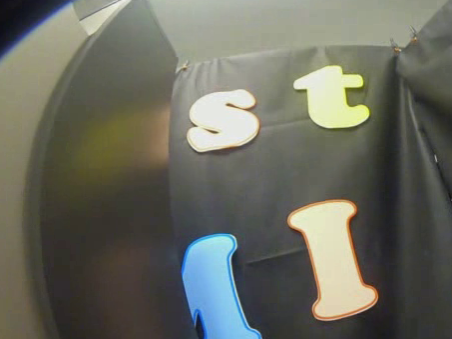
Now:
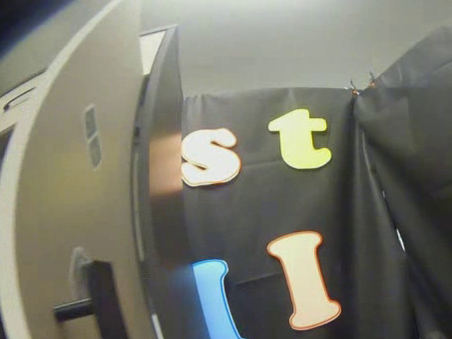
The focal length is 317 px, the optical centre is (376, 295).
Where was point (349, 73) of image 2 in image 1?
[389, 31]
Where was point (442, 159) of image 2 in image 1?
out of view
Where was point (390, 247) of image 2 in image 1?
[443, 219]
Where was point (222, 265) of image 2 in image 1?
[230, 241]
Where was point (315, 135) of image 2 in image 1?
[350, 92]
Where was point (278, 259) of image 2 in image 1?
[301, 233]
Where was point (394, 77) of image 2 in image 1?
[437, 27]
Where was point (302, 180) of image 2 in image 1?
[334, 141]
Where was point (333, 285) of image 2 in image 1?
[369, 266]
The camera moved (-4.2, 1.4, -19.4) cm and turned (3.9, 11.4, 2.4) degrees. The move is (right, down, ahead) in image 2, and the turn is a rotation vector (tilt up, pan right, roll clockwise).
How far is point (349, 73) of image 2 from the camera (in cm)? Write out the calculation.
Match in image 1: (389, 31)
Lens distortion: too large to triangulate
Depth ~ 101.5 cm
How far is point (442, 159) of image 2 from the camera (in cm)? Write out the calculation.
Match in image 1: out of view, so can't triangulate
Depth ~ 70.3 cm
